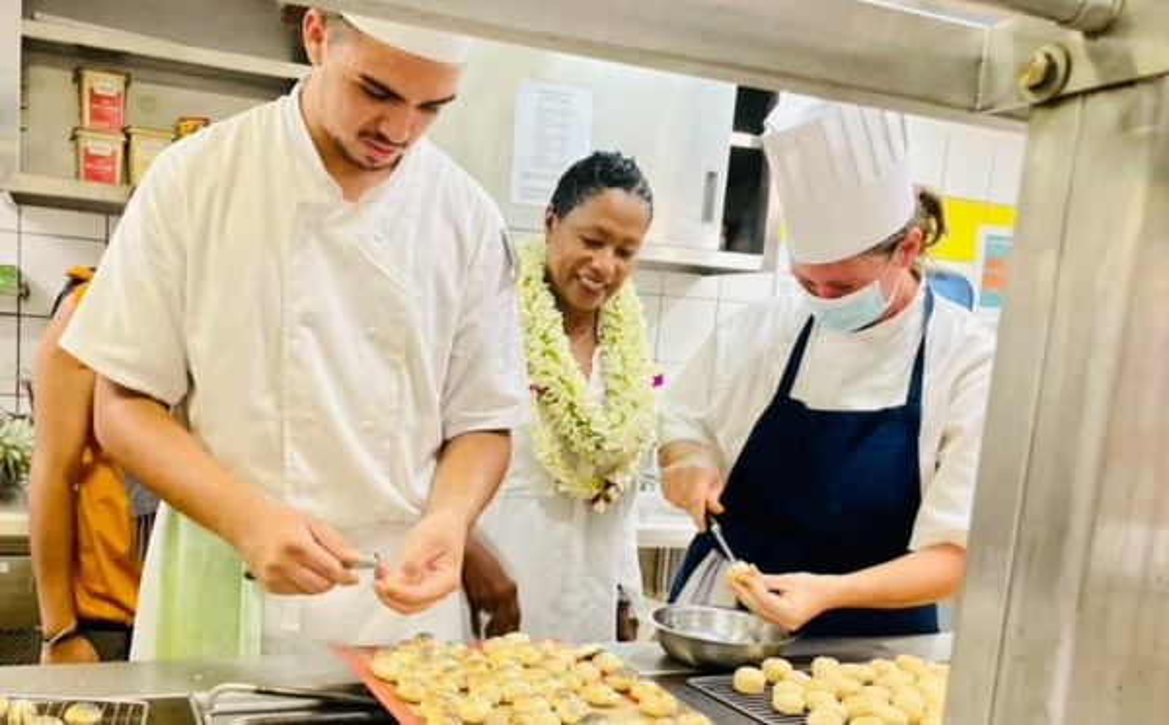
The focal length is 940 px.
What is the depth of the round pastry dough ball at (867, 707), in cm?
108.0
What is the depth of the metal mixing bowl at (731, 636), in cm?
123.9
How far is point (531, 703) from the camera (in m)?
1.008
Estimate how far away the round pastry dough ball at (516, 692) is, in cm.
104.1
